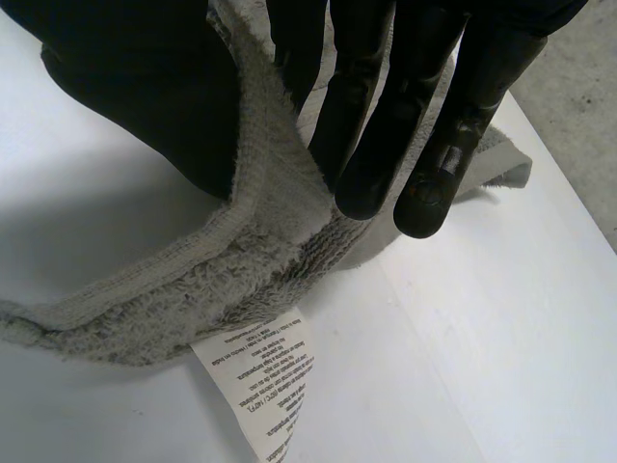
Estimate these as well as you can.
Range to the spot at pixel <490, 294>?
26.9 cm

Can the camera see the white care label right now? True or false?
True

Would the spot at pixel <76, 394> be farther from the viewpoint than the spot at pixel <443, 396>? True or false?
False

